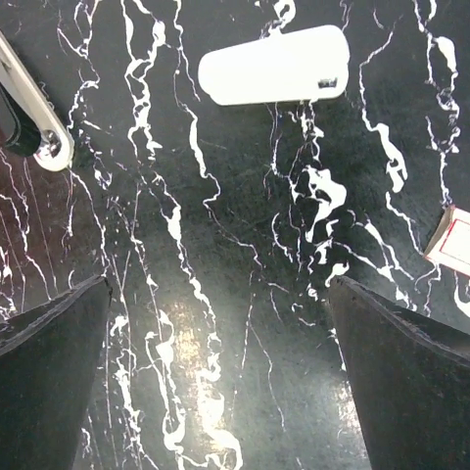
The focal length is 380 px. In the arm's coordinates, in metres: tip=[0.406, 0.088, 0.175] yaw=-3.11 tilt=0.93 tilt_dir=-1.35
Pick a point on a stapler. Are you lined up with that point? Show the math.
Stapler: pixel (28, 122)
Going straight down, the gripper lands at: (273, 269)
Error right in the image ≈ -0.183 m
Error up in the image ≈ 0.119 m
Image right, in the arm's axes = (cos(yaw), sin(yaw)) = (cos(-3.11), sin(-3.11)) = (-1.000, -0.032)
Image up, in the arm's axes = (-sin(yaw), cos(yaw)) = (0.032, -1.000)
Move = error right · image right + error up · image up = -0.183 · (-1.000, -0.032) + 0.119 · (0.032, -1.000) = (0.187, -0.113) m
New position = tip + move = (0.406, 0.088) + (0.187, -0.113) = (0.593, -0.025) m
Length of the move = √(0.187² + (-0.113)²) = 0.218 m
Lined up (within 0.02 m)? 0.218 ≥ 0.02, so no
